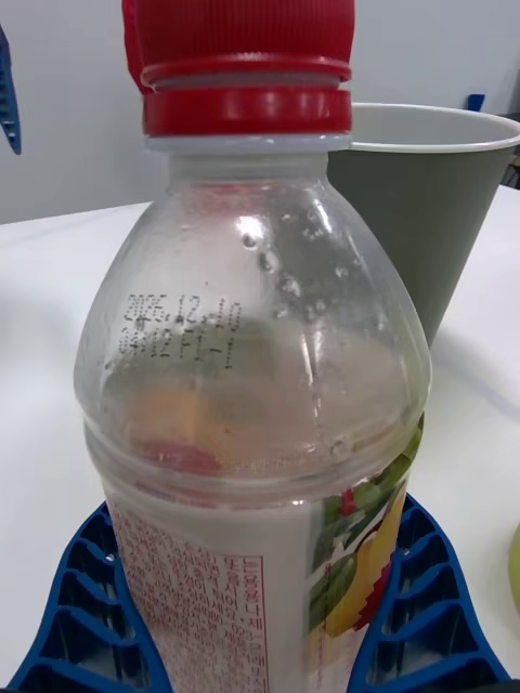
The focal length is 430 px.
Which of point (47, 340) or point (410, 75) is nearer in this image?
point (47, 340)

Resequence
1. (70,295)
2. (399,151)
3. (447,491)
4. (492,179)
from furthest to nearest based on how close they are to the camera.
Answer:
1. (70,295)
2. (447,491)
3. (492,179)
4. (399,151)

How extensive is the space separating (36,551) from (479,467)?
1.086 feet

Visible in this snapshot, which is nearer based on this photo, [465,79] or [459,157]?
[459,157]

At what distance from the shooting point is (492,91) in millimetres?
1192

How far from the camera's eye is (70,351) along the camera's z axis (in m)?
0.456

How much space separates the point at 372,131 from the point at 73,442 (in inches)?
15.63

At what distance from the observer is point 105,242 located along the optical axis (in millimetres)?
707

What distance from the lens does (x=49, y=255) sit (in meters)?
0.656

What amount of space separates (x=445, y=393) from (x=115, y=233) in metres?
0.592

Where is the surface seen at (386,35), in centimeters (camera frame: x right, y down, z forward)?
(30.4, -73.3, 97.8)

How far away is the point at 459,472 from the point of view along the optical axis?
0.336 metres

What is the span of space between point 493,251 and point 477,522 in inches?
19.99

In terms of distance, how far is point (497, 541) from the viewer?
0.289m

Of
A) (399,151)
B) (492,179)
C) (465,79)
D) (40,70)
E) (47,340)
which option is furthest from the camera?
(465,79)

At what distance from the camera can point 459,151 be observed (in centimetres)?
24.9

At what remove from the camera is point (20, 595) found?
25.0cm

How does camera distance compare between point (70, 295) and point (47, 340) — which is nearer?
point (47, 340)

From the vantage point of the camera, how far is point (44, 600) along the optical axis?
24.9 centimetres

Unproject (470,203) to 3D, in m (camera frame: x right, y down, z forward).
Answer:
(0.144, -0.098, 0.283)

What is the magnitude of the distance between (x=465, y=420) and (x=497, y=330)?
0.170m

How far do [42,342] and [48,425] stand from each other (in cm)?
13.5

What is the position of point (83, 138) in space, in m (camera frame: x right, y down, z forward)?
(-0.475, -0.587, 1.168)
